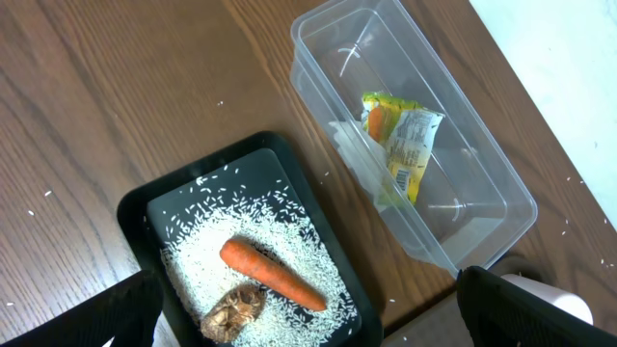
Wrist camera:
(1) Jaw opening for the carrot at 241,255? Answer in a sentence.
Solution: To grasp the carrot at 241,255, the gripper must open about 0.025 meters.
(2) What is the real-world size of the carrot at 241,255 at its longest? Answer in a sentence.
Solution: Based on the photo, the length of the carrot at 241,255 is estimated at 0.131 meters.
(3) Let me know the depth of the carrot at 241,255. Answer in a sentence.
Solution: The carrot at 241,255 is at a depth of 0.332 meters.
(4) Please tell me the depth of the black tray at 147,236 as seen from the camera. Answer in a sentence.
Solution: From the look of it, the black tray at 147,236 is 0.337 meters from the camera.
